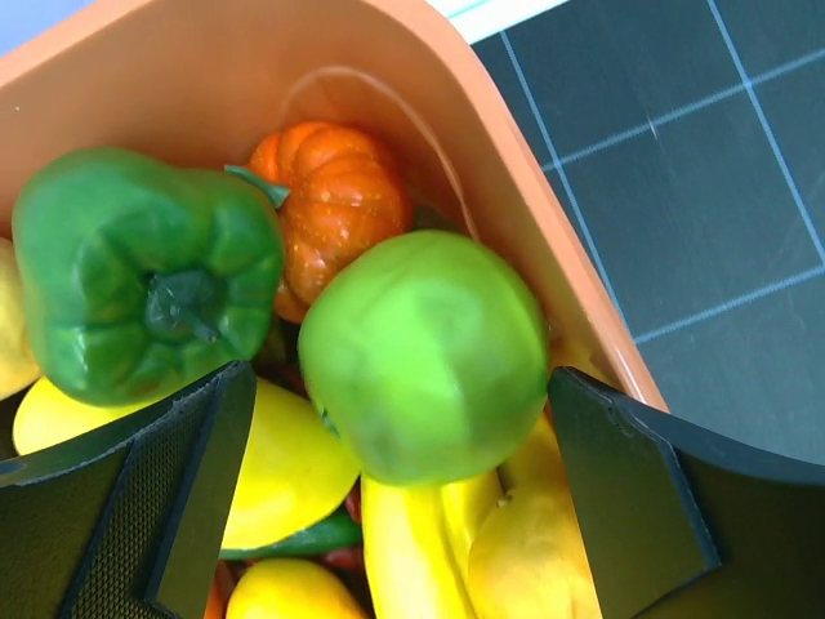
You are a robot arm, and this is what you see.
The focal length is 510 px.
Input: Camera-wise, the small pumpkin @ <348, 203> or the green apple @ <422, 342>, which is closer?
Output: green apple
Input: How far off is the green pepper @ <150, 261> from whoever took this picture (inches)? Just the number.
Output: 5.5
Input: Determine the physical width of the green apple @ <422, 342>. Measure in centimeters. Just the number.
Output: 6.9
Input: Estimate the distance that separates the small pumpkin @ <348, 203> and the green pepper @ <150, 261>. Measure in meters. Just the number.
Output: 0.069
